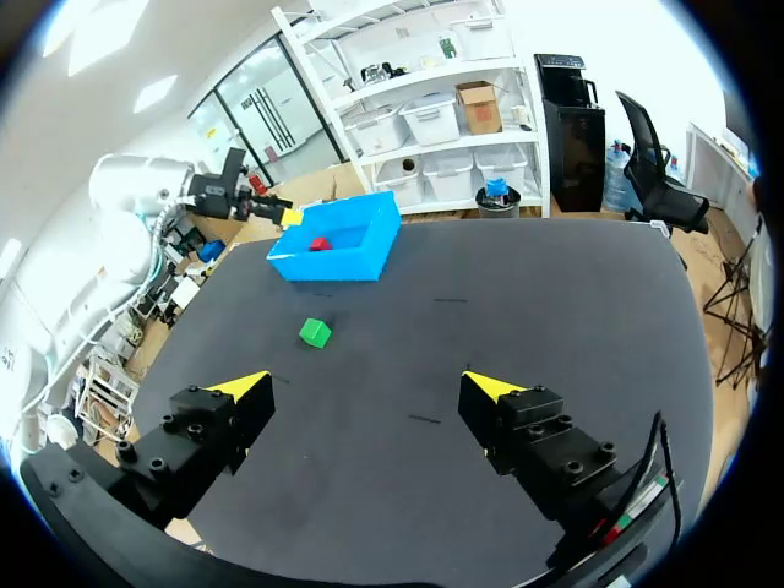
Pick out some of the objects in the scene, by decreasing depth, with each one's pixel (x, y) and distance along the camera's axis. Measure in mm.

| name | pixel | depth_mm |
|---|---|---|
| white plastic storage box | [407, 186] | 1523 |
| white plastic storage box | [448, 173] | 1364 |
| white plastic storage box | [508, 162] | 1249 |
| white plastic storage box | [382, 130] | 1244 |
| black trash can | [486, 210] | 1213 |
| white plastic storage box | [431, 119] | 1087 |
| white metal shelf | [508, 136] | 1035 |
| cardboard box | [479, 101] | 948 |
| blue plastic bin | [361, 230] | 534 |
| red cube | [320, 244] | 502 |
| green cube | [315, 332] | 354 |

